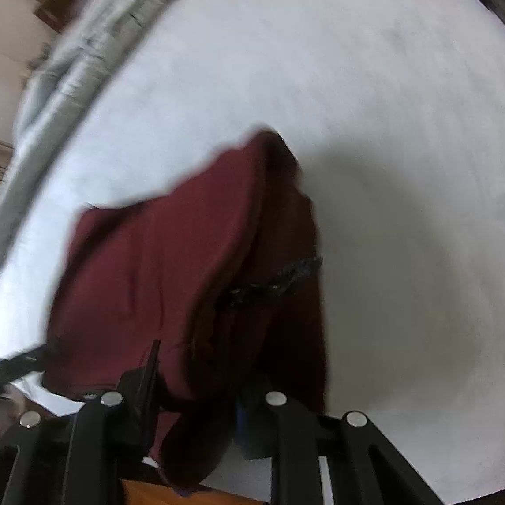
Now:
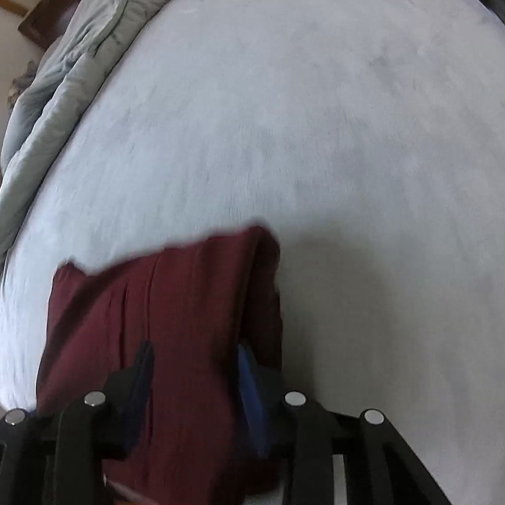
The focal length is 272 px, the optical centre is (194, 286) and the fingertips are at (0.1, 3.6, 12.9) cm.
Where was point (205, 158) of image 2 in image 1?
[234, 110]
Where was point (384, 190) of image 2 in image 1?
[404, 124]
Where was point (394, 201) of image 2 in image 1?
[414, 133]
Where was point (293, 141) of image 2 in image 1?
[318, 90]
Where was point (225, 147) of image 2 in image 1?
[253, 99]
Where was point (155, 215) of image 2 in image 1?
[184, 164]
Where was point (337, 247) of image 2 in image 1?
[364, 167]
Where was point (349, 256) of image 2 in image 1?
[377, 176]
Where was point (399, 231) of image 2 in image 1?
[420, 156]
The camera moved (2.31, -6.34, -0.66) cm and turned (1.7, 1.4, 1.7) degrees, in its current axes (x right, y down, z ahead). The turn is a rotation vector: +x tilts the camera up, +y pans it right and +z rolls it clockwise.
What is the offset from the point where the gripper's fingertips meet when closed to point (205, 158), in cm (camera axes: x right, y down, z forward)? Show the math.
Same point in image 1: (234, 110)
Lens distortion: too large to triangulate
Depth by eye: about 30.0 cm
Right of the camera: about 1.3 cm
Down from the camera: about -15.4 cm
Offset = (right, down, depth) - fingertips = (1.3, -15.4, 30.0) - (0.1, 3.6, 12.9) = (1.2, -19.0, 17.1) cm
Would the fingertips close on that exact spot? no
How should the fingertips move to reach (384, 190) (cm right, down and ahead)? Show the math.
Same point in image 1: (404, 124)
Lens distortion: too large to triangulate
Depth by eye: about 16.5 cm
Right of the camera: about 14.9 cm
Down from the camera: about -7.5 cm
Offset = (right, down, depth) - fingertips = (14.9, -7.5, 16.5) - (0.1, 3.6, 12.9) = (14.8, -11.1, 3.6) cm
Would the fingertips close on that exact spot? no
